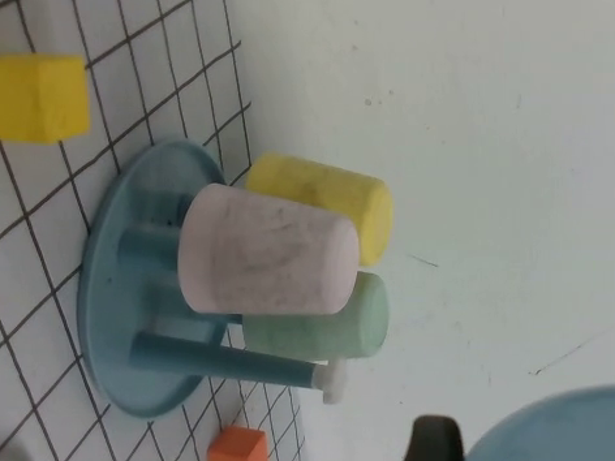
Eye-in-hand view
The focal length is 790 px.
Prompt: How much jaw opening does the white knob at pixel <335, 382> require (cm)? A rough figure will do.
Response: I'd estimate 2 centimetres.

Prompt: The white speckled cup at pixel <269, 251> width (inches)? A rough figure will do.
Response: Roughly 3 inches.

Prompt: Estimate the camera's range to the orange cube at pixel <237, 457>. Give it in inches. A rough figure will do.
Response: Estimated at 26 inches.

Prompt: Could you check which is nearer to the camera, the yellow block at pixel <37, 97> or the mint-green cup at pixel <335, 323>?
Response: The yellow block is in front.

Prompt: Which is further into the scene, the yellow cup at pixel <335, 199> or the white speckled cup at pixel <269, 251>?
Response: The yellow cup, it's more distant.

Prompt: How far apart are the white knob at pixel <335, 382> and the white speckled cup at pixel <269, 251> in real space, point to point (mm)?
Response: Estimated: 103 millimetres.

